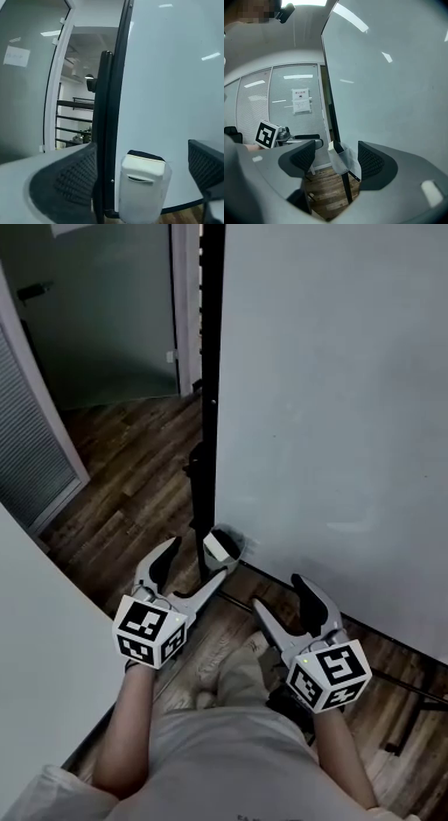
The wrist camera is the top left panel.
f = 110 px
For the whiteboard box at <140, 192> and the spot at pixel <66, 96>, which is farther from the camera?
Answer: It's the spot at pixel <66, 96>.
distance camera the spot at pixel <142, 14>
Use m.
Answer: Looks like 0.16 metres.
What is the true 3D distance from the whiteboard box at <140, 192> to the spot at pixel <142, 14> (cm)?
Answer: It's about 29 centimetres.
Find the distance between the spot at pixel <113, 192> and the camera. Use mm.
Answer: The depth is 199 millimetres.
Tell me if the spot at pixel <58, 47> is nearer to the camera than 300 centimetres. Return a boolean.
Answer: True
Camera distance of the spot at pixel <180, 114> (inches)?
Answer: Estimated at 7 inches.
